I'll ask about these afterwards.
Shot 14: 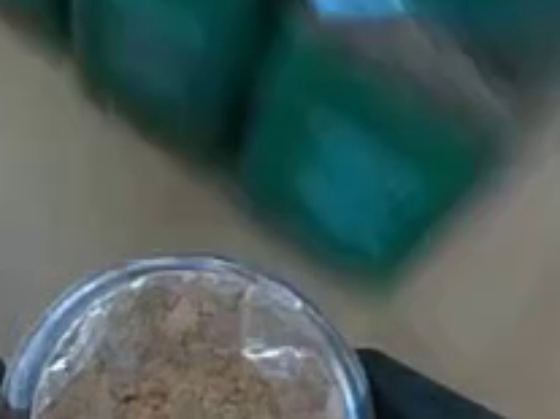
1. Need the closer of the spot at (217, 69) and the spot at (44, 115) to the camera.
spot at (217, 69)
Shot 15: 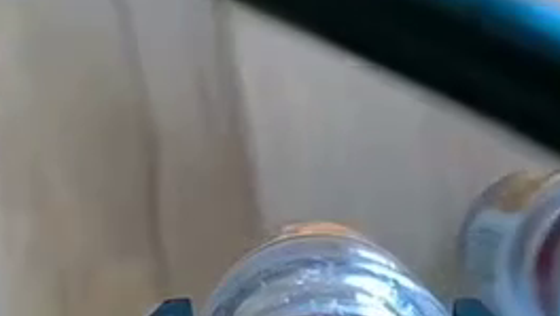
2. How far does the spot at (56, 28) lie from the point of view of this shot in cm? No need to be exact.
20
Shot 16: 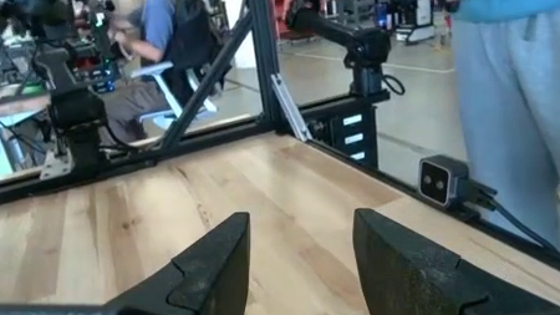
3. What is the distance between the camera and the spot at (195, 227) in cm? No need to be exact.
50
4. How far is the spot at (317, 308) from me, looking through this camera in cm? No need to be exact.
34
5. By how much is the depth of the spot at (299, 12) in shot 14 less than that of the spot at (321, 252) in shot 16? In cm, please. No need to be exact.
28
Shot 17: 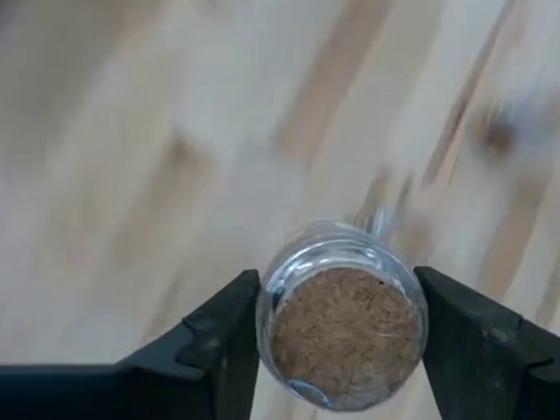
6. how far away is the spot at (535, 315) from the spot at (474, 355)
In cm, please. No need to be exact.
28
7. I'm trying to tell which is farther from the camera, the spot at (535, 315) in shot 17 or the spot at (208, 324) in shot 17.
spot at (535, 315) in shot 17
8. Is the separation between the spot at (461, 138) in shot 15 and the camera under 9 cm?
No.
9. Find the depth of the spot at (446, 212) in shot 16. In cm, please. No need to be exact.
45
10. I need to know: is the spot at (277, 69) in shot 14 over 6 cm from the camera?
Yes.
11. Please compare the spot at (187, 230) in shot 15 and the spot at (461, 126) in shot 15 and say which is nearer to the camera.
spot at (461, 126) in shot 15
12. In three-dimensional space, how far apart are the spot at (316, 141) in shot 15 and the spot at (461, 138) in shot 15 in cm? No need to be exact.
4
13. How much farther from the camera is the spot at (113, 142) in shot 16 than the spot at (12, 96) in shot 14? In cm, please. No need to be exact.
55
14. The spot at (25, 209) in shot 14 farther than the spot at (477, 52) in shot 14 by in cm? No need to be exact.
7
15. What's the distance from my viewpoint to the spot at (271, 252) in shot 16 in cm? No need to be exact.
42
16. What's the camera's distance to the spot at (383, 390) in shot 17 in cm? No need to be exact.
9
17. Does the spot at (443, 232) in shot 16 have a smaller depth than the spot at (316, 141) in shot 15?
No.
